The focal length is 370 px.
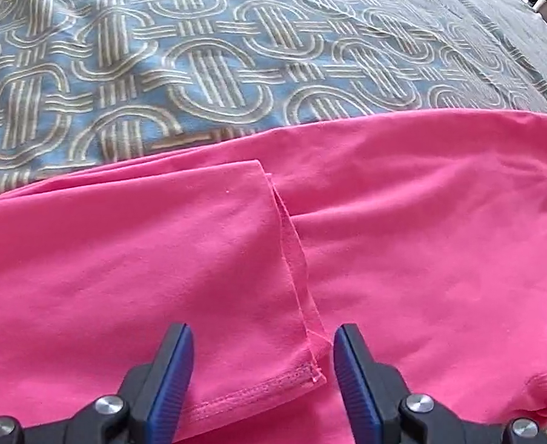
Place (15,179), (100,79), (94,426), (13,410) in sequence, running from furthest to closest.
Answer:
(100,79) → (15,179) → (13,410) → (94,426)

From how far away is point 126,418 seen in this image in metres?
0.073

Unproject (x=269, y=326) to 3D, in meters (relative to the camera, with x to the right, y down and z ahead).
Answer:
(-0.001, 0.040, 0.139)

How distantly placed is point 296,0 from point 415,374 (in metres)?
0.300

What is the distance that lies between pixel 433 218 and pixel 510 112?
0.151m

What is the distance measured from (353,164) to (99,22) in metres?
0.211

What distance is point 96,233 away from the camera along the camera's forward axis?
5.55 inches

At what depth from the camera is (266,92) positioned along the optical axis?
0.220 m

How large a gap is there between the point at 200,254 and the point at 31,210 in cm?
7.6

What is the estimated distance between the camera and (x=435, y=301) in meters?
0.169

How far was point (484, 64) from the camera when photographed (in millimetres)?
325

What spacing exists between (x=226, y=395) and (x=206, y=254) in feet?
0.182

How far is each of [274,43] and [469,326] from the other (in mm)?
219

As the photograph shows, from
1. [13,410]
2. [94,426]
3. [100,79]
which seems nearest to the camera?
[94,426]

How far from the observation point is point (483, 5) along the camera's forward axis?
46.1 centimetres

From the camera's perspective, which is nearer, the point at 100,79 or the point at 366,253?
the point at 366,253

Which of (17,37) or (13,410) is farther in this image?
(17,37)

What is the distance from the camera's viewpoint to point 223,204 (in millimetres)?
157

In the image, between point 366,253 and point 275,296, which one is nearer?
point 275,296

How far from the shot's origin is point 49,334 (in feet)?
0.395

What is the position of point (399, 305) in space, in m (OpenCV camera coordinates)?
(0.059, 0.038, 0.164)

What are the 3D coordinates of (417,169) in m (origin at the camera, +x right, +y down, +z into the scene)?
(0.084, -0.032, 0.207)

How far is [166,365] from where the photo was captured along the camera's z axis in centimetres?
9.4
